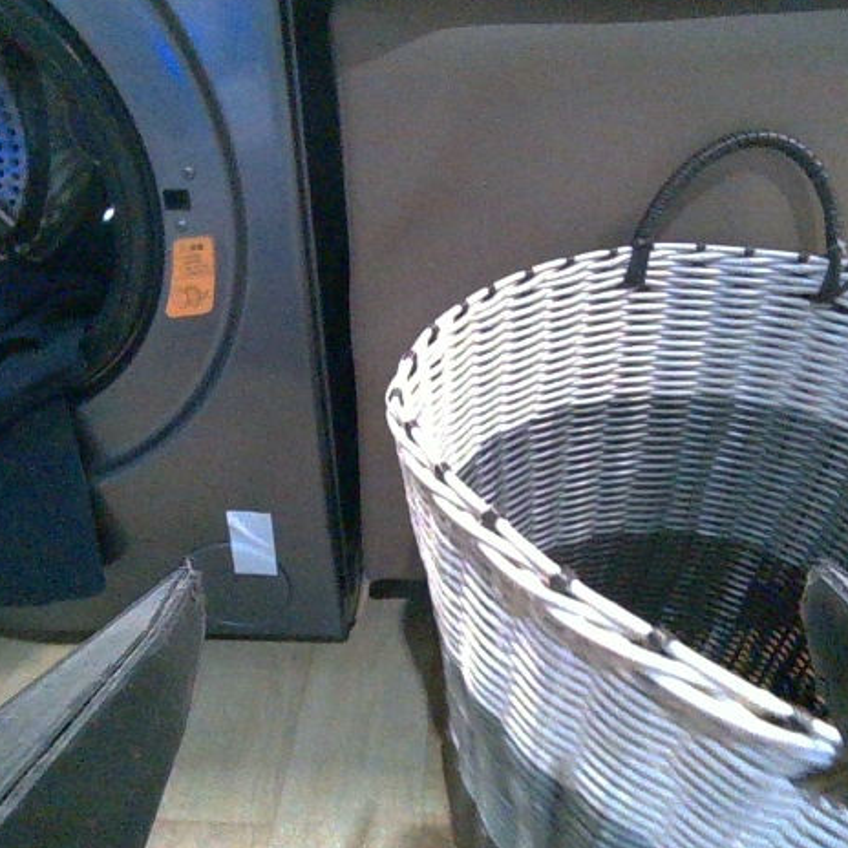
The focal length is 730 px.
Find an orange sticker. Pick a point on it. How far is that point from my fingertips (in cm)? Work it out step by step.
Where the fingertips would meet: at (485, 583), depth ≈ 10.0 cm
Orange sticker: at (194, 254), depth ≈ 46.4 cm
Forward = object depth - fingertip depth = 46.4 - 10.0 = 36.4 cm
Right of the fingertips ≈ -15.7 cm
Down from the fingertips ≈ -12.8 cm
Straight-line distance = √(forward² + right² + down²) = √(36.4² + (-15.7)² + (-12.8)²) = 41.7 cm
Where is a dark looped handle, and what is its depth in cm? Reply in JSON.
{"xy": [775, 141], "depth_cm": 39.8}
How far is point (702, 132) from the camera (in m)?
0.402
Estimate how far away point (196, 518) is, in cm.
57.1
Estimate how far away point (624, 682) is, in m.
0.216
